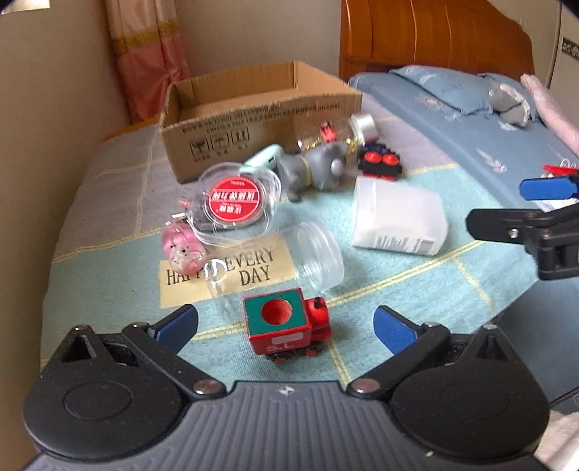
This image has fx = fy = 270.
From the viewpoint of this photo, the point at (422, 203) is 22 centimetres away.
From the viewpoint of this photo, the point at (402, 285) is 21 centimetres away.
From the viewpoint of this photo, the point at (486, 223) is 12 centimetres away.
